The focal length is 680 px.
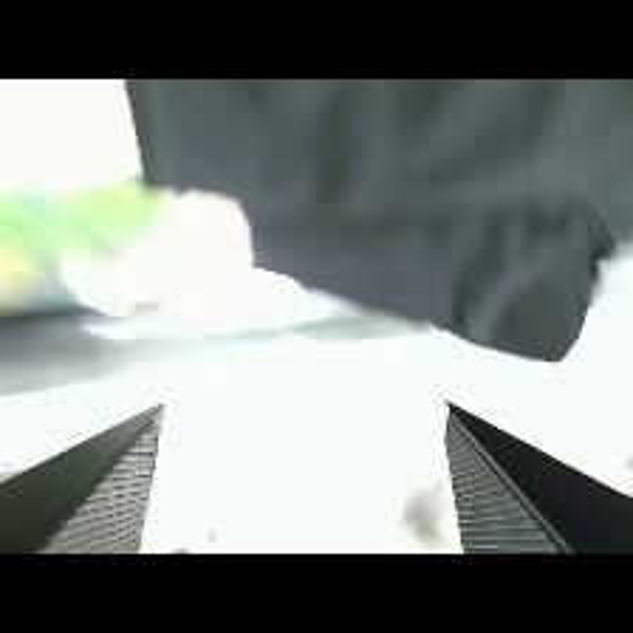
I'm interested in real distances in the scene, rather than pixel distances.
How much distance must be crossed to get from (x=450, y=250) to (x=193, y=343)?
125 mm

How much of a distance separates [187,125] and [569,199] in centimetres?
19.6

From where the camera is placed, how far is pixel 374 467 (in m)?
0.426

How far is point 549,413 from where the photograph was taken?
0.475 m

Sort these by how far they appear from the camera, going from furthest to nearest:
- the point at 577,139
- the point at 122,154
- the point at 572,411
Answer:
the point at 572,411, the point at 577,139, the point at 122,154

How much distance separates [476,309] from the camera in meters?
0.352

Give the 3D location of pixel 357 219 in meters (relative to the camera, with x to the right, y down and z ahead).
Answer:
(0.025, -0.044, 0.276)

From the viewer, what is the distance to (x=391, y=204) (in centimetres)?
27.9

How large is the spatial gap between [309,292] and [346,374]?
0.067m

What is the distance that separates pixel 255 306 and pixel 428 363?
0.404 feet

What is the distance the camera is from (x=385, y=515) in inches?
19.19

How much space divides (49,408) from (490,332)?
0.229 metres

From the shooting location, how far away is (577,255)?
357mm

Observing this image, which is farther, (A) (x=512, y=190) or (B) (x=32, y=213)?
(A) (x=512, y=190)

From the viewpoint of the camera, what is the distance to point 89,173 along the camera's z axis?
214 mm

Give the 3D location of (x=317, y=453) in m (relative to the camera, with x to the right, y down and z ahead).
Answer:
(0.013, 0.072, 0.387)

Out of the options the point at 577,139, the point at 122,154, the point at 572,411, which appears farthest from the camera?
the point at 572,411

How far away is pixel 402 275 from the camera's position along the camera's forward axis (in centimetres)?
31.0

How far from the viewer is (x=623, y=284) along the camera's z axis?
394mm

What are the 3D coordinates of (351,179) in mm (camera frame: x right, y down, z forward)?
(22, -57, 262)

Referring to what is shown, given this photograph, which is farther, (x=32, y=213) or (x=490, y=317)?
(x=490, y=317)

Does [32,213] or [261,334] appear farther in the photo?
[261,334]

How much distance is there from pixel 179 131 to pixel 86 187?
0.035 meters
